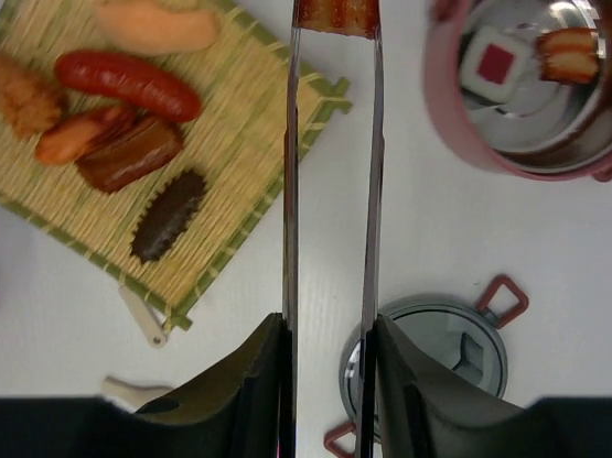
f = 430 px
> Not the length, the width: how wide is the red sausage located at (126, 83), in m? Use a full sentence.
For the red sausage located at (126, 83), the width is 0.03 m.
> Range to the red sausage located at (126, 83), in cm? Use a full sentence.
The red sausage located at (126, 83) is at a depth of 27 cm.
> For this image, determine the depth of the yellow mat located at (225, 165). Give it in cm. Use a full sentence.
Measured from the camera, the yellow mat located at (225, 165) is 31 cm away.
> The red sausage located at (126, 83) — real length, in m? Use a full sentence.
Measured end to end, the red sausage located at (126, 83) is approximately 0.09 m.
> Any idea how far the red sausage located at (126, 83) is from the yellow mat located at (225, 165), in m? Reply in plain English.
Straight-line distance, the red sausage located at (126, 83) to the yellow mat located at (225, 165): 0.08 m.
